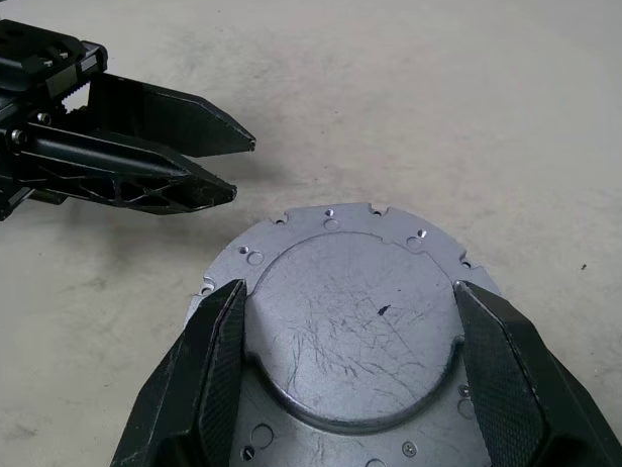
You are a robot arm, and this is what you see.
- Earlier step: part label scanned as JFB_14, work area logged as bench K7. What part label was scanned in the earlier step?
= The part label scanned earlier was JFB_14.
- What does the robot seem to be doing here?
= It seems to be gripping or handling a round, grey metal part with its jaws.
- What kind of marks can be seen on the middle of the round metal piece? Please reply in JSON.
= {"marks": "scratches and scuffs"}
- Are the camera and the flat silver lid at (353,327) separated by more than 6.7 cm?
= yes
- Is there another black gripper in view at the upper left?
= Yes, there is.
